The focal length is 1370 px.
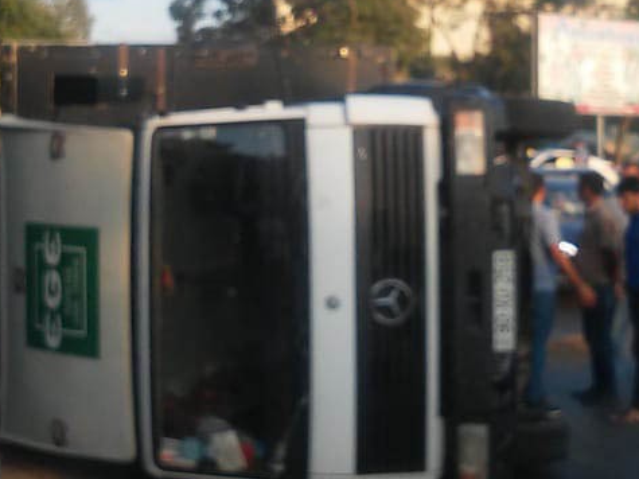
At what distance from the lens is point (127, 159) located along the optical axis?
7.23m

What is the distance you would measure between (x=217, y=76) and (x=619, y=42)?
31.9 metres

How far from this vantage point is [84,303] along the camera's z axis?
292 inches

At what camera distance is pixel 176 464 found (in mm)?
7267

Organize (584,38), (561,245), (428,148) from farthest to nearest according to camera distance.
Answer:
(584,38), (561,245), (428,148)

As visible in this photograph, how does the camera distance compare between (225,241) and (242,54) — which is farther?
(242,54)

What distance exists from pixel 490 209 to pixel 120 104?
2.16 metres

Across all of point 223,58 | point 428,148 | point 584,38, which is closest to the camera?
point 428,148

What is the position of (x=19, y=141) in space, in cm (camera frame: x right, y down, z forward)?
(-170, -55, 773)

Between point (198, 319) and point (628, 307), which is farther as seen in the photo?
point (628, 307)

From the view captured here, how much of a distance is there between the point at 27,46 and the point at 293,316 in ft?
9.48

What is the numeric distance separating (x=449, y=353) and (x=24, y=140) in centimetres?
271

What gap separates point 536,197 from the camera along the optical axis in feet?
32.0

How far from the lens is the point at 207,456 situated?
23.5 feet

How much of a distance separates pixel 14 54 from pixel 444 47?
3251 centimetres

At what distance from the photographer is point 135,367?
7.22 metres

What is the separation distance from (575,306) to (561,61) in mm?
21864

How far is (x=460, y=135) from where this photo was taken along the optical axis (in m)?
6.74

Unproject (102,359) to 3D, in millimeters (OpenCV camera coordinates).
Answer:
(-1157, 640, 7367)

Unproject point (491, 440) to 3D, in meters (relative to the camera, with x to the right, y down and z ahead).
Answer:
(0.87, 1.01, 6.99)

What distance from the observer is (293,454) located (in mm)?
6895

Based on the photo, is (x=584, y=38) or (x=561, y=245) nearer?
(x=561, y=245)

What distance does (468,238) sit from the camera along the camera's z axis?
22.1 ft
